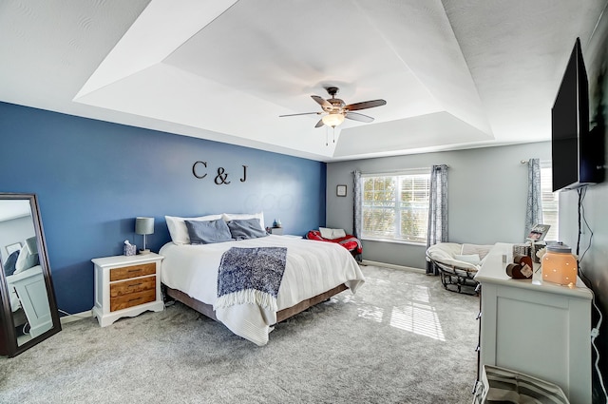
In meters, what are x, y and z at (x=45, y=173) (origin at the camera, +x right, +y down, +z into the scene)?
(-2.86, -0.32, 3.08)

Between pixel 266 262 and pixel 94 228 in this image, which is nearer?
pixel 266 262

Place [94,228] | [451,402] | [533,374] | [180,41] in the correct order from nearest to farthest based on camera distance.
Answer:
[533,374] < [451,402] < [180,41] < [94,228]

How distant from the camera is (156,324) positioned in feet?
10.3

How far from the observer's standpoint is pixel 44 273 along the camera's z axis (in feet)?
9.52

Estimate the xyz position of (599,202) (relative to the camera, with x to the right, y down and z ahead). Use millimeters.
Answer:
(1506, 0, 1418)

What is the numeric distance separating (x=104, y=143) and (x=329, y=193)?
15.7 feet

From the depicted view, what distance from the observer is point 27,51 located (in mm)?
1893

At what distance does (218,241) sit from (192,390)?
2.16 metres

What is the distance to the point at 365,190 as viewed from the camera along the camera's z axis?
646cm

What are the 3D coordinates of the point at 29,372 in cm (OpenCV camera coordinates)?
(-220, 137, 224)

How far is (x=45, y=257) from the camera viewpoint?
2.95 metres

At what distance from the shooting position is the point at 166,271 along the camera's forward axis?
3551mm

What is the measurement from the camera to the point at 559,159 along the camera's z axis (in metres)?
1.84

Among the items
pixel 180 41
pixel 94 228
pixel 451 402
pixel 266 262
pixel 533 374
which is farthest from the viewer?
pixel 94 228

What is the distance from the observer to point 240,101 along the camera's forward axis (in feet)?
12.6

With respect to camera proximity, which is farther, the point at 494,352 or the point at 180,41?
the point at 180,41

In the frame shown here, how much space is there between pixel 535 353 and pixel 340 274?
2392 mm

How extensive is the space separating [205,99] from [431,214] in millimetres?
4404

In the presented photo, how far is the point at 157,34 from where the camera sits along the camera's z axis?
6.64ft

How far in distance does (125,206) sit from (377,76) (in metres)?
3.55

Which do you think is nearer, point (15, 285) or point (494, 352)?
point (494, 352)

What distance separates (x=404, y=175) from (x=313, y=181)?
2093 mm
